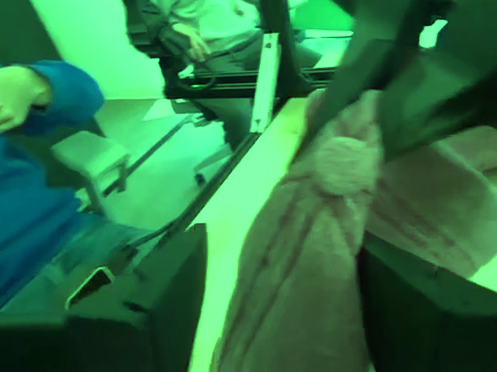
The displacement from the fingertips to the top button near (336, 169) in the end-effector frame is 1.4 centimeters to the right, 2.5 centimeters up and 0.9 centimeters back.
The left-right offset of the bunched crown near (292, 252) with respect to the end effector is 0.2 centimeters to the right.
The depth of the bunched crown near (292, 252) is 9.0 centimeters.
